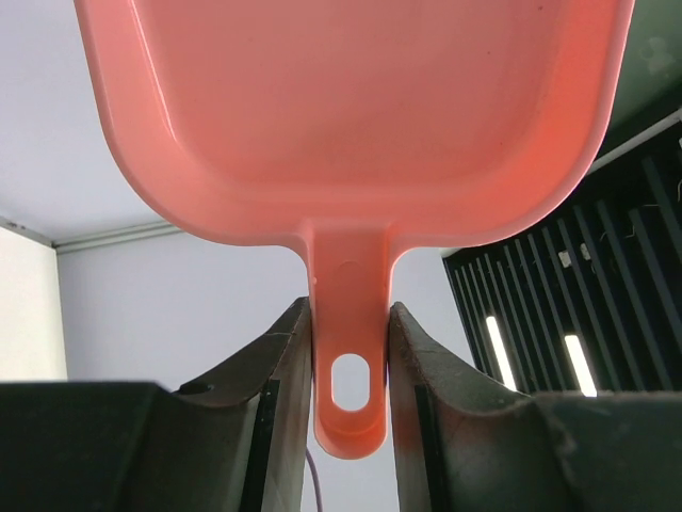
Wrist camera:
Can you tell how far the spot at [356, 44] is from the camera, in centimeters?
approx. 12.7 centimeters
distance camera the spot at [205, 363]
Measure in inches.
approx. 39.0 inches
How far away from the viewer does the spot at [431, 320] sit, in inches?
approx. 41.8 inches
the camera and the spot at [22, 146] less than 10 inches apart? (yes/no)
no
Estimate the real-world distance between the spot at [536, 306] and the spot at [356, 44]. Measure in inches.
approx. 95.1 inches
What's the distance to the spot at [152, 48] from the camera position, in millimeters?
approx. 125 millimeters
